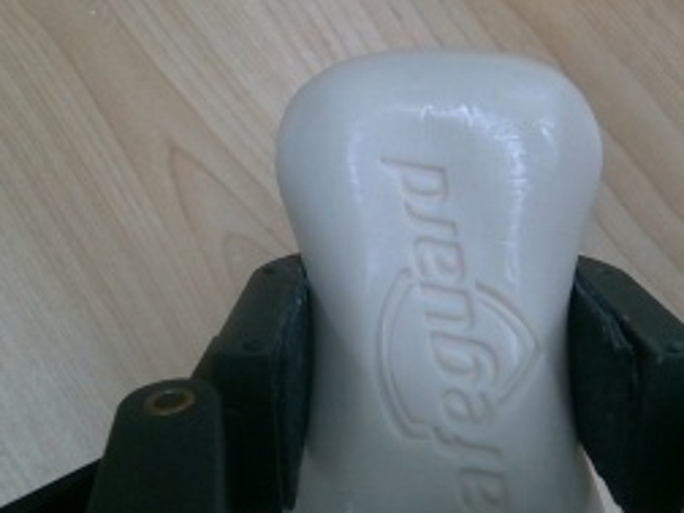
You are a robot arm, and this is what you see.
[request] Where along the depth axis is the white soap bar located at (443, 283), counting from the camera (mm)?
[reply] Around 69 mm.
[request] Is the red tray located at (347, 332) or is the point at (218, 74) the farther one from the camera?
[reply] This image doesn't seem to have a red tray in it.
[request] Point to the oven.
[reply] No oven in view, so I can't say.
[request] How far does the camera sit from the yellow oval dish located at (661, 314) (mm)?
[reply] The camera can't see the yellow oval dish from here.
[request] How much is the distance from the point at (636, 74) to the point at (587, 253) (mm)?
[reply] Estimated: 61 mm.
